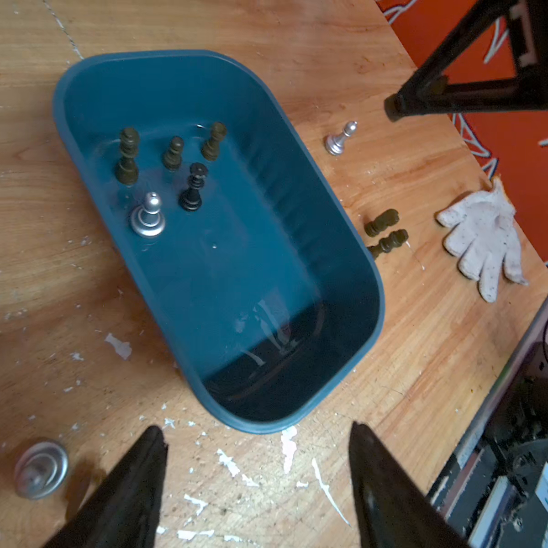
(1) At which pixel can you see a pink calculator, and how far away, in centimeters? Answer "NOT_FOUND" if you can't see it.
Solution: NOT_FOUND
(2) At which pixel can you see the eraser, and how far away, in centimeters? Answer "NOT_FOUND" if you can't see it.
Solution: NOT_FOUND
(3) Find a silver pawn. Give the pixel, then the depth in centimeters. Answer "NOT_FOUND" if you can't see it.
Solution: column 341, row 138, 36.1 centimetres
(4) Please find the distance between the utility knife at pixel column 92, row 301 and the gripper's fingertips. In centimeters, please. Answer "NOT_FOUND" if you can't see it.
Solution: NOT_FOUND
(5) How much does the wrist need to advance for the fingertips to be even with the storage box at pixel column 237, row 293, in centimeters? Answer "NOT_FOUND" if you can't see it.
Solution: around 15.4 centimetres
